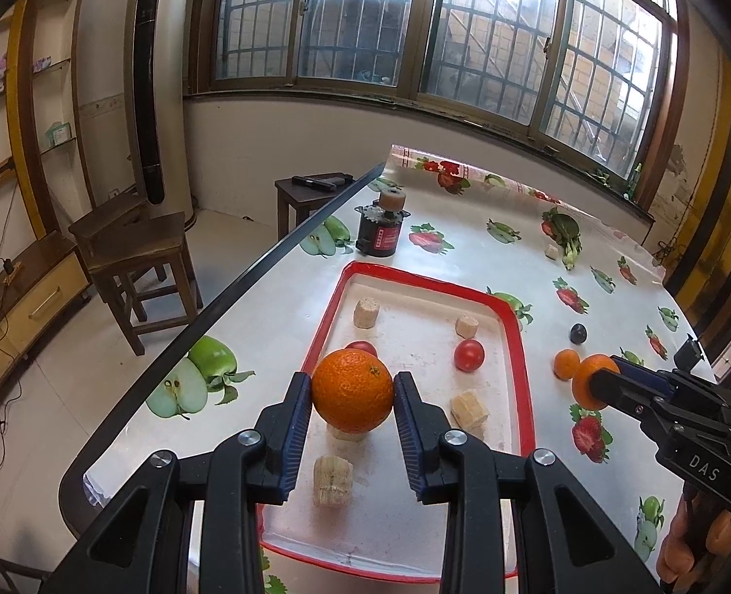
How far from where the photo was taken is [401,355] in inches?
11.46

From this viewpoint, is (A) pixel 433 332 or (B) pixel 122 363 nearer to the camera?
(A) pixel 433 332

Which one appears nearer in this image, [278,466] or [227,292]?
[278,466]

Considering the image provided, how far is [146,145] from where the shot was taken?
3.888 ft

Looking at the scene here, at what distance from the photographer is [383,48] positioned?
1.157 m

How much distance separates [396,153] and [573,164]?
3.671 feet

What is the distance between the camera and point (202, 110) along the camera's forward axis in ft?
4.599

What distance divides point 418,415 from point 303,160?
1.619 m

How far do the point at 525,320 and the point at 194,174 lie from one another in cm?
213.1

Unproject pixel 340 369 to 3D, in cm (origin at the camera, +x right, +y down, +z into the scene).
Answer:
(-0.9, 2.7, 11.2)

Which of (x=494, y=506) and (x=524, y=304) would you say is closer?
(x=494, y=506)

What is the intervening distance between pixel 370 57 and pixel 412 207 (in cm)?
126.4

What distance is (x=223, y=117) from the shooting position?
1.409 meters

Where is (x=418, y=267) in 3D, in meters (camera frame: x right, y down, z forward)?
(0.073, -0.040, 0.410)

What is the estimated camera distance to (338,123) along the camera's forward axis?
1298 mm

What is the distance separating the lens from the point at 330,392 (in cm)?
10.8

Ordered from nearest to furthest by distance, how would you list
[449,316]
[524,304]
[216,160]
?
[449,316]
[524,304]
[216,160]

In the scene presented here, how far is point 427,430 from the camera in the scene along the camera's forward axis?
0.268 ft

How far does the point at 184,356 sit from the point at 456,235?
0.448 metres

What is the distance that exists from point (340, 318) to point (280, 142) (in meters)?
1.479

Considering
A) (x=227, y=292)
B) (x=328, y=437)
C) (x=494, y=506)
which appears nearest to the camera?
(x=494, y=506)

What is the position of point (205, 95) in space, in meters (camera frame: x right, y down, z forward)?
(-0.951, -1.236, 1.334)

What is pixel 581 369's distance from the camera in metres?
0.147
